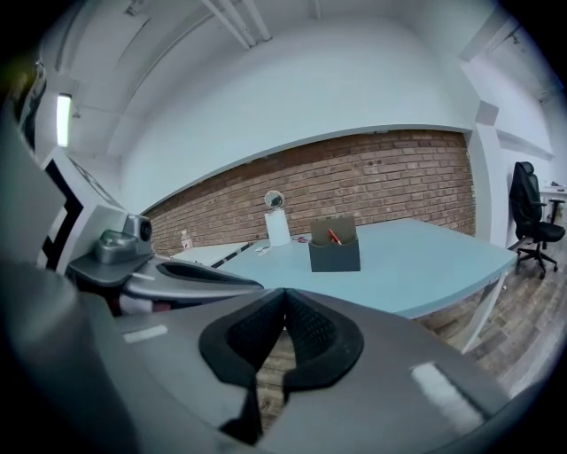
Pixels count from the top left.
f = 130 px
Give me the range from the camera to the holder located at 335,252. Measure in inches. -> around 15.3 in
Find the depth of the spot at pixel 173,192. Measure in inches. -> around 47.2 in
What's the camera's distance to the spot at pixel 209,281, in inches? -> around 3.6 in
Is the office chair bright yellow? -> No, it's black.
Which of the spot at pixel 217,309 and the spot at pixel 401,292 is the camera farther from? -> the spot at pixel 401,292
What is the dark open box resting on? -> The dark open box is on the light blue table.
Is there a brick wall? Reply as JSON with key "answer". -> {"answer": "yes"}
